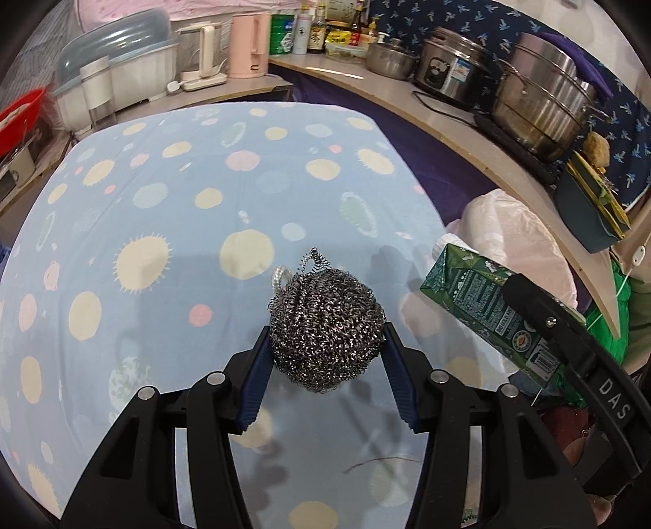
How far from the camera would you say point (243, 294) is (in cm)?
20.0

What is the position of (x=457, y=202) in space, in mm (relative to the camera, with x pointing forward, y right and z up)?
(547, 327, 155)

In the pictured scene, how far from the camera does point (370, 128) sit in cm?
42.6

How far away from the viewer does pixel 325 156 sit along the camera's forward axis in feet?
1.089

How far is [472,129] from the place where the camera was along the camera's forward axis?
1.686 ft

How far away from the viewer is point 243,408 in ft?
0.216

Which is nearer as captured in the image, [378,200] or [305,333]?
[305,333]

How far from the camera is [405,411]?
0.073 metres

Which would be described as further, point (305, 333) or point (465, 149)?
point (465, 149)

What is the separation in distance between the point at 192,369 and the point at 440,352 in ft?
0.695

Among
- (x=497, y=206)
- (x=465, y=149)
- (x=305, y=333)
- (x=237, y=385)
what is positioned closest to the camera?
(x=237, y=385)

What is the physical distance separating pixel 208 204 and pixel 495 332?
28.9 centimetres

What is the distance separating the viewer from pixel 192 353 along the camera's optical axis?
0.164 metres

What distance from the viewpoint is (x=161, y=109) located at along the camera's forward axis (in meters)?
0.446

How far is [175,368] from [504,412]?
20.0 centimetres

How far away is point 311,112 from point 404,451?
0.522m

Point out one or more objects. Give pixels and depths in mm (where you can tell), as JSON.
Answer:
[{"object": "carton", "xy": [484, 309], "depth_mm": 141}, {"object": "blue dotted tablecloth", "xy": [183, 204], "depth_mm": 241}, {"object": "pink kettle", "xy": [248, 45]}, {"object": "lidded dish rack", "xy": [118, 69]}, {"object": "steel wool scrubber", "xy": [328, 326], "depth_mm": 96}]

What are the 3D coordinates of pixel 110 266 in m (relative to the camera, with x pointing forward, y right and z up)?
(0.181, -0.216, -0.002)
